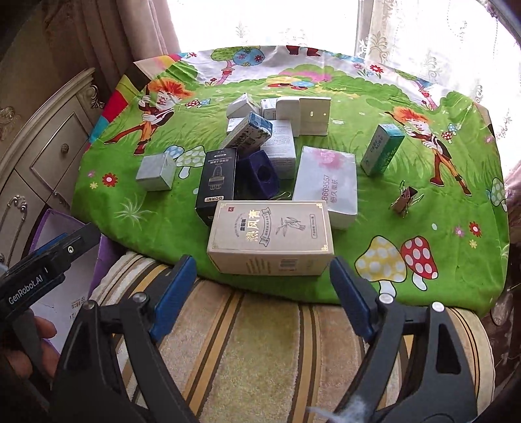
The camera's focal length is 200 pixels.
The Euclidean distance from the black box at (217,182) to the beige box at (270,238) measures 8.8 cm.
The maximum extent of the beige box at (270,238) is roughly 9.6 cm.
Seen from the camera, the beige box at (270,238) lies at a depth of 14.8 cm.
The width across the beige box at (270,238) works out to 6.6 cm.
In camera coordinates, the striped cushion at (260,342) has a depth of 12.2 cm.
